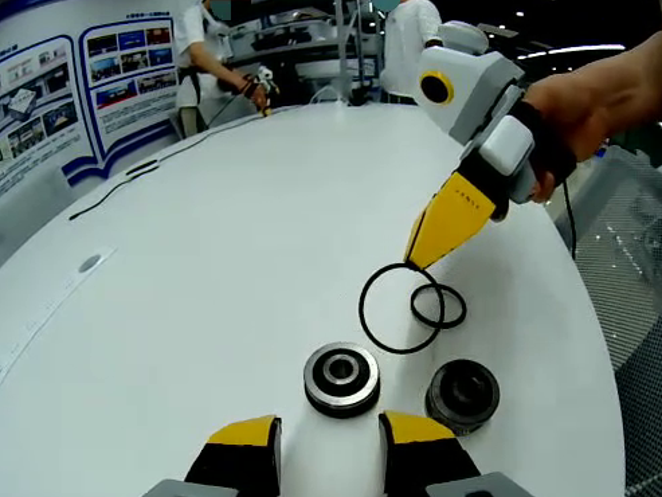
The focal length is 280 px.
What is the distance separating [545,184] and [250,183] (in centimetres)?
40.3

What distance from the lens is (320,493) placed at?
0.101 metres

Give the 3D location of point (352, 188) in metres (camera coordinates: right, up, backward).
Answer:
(0.030, 0.083, -0.388)

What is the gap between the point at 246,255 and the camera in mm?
273

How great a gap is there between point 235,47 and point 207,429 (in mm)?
2849

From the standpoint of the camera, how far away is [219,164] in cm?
57.0

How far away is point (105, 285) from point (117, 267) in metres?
0.033

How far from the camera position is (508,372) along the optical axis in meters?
0.148

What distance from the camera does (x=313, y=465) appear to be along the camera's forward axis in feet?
0.376

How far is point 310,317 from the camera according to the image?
20.2 centimetres

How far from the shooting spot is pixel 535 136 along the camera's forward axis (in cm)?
13.5

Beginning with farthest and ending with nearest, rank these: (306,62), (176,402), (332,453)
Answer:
(306,62)
(176,402)
(332,453)

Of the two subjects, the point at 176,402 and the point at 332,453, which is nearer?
the point at 332,453

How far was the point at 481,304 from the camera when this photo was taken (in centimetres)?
20.1

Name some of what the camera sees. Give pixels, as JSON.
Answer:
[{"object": "thicker black ring", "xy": [441, 297]}, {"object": "thin rubber ring", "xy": [402, 309]}]

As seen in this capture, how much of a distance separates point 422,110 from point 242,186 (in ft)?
3.375

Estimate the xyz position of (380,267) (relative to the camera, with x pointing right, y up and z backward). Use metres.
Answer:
(0.043, -0.016, -0.243)

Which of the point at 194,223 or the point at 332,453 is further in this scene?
the point at 194,223
